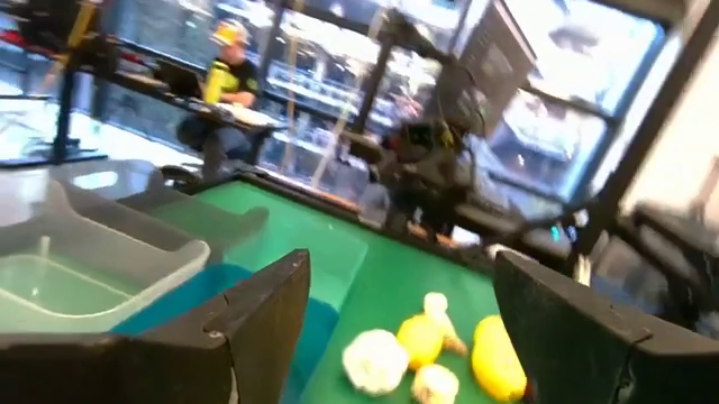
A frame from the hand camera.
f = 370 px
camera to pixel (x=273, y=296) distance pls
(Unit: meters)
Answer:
0.078
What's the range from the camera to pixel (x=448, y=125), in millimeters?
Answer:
641
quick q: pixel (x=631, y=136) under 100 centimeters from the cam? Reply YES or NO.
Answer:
YES
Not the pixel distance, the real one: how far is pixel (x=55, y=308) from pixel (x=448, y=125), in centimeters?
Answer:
57.9
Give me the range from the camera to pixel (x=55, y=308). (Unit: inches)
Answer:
11.9
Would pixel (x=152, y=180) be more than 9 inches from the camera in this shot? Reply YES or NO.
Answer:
YES
